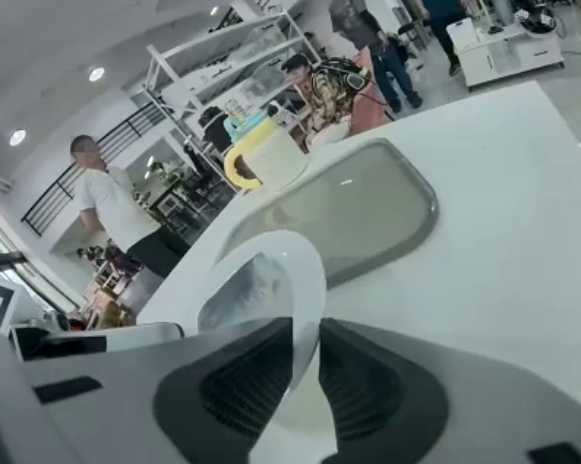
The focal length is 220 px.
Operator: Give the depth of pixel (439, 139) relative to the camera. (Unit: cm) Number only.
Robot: 23.7
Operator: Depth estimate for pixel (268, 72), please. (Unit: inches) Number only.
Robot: 79.4
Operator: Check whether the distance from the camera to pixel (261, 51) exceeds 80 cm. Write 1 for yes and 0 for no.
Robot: 1
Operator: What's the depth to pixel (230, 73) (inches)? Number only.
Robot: 68.9
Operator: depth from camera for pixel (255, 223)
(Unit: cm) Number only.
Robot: 43.8
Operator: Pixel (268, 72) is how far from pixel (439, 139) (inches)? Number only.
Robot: 95.5
